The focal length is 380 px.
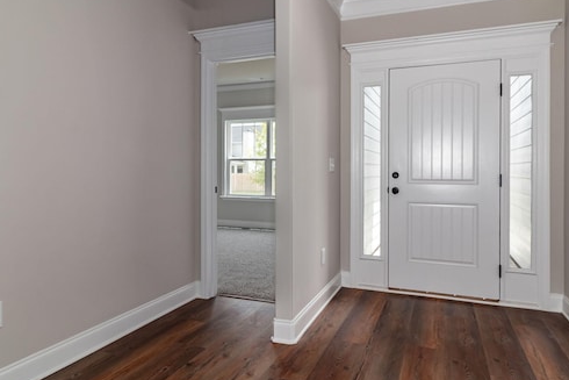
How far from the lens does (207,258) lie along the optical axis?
131 inches

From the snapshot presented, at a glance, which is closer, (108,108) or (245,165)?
(108,108)

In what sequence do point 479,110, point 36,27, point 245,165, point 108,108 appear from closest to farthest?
point 36,27, point 108,108, point 479,110, point 245,165

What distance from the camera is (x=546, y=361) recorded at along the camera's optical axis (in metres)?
2.12

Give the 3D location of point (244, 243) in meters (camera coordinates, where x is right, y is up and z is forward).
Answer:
(-0.58, -0.79, 5.72)

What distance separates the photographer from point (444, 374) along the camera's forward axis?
6.63ft

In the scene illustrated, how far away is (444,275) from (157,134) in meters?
2.61

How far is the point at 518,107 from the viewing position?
115 inches

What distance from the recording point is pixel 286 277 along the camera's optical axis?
2.45 m

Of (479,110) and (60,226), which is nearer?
(60,226)

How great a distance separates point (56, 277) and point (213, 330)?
101 centimetres

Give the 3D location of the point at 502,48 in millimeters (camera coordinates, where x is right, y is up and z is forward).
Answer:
(1764, 1147, 2934)

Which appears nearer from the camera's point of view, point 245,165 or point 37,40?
point 37,40

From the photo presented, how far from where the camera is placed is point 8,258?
194 cm

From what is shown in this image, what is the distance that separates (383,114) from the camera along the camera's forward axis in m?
3.35

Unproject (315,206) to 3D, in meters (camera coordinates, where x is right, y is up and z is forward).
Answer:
(0.24, -0.12, 2.88)

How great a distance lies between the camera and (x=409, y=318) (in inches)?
109

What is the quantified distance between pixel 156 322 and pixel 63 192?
1.17m

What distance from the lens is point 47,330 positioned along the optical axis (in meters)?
2.13

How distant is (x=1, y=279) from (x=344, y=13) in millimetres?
3180

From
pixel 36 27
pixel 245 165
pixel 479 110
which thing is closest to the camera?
pixel 36 27

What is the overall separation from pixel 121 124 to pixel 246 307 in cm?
165

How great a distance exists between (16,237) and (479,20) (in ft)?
11.5
